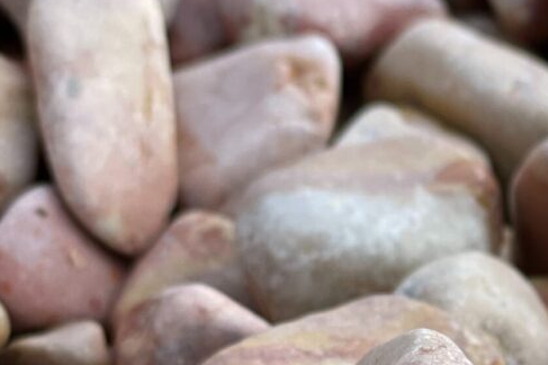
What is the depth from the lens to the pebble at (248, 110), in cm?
61.1
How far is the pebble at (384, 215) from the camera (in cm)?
56.8
